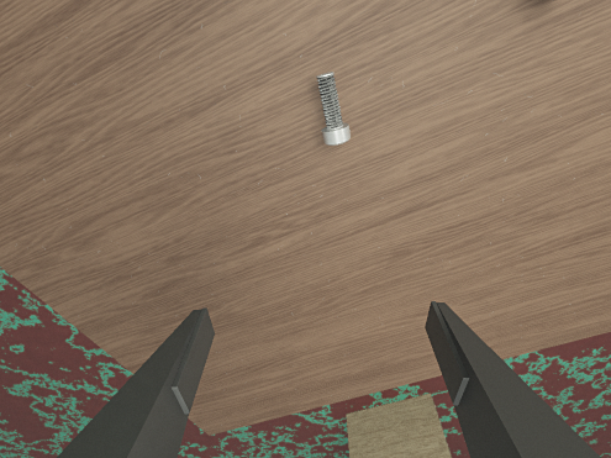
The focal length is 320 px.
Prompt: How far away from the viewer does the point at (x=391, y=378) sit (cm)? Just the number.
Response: 49.0

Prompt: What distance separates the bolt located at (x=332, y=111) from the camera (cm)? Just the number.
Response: 27.2

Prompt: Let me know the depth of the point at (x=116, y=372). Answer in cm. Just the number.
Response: 189.3

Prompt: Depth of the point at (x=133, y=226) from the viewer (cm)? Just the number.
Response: 36.1

